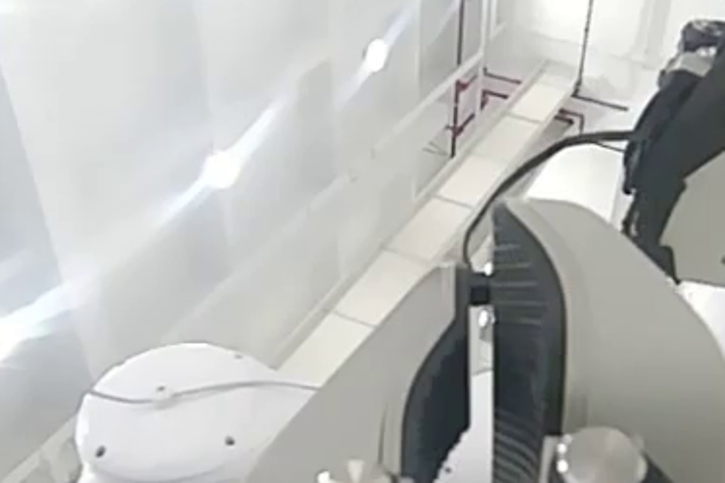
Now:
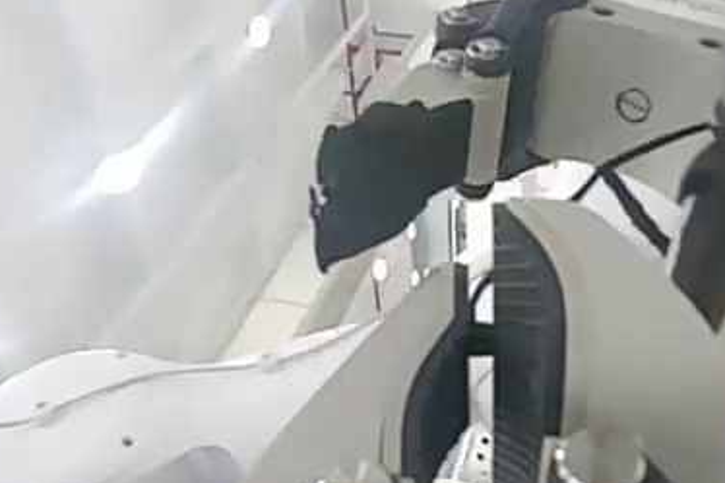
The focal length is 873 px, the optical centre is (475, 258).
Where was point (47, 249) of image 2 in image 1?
[141, 230]
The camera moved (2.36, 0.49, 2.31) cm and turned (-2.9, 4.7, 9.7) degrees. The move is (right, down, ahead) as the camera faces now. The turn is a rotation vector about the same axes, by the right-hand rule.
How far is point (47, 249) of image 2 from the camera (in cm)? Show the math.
Same point in image 1: (141, 230)
Lens distortion: small
Corrected for the turn = (141, 230) rotated by (2.9, -4.7, -9.7) degrees = (52, 249)
Disparity in x = 52 - 47 = 5 px, too small to triangulate
Depth ≈ 451.2 cm
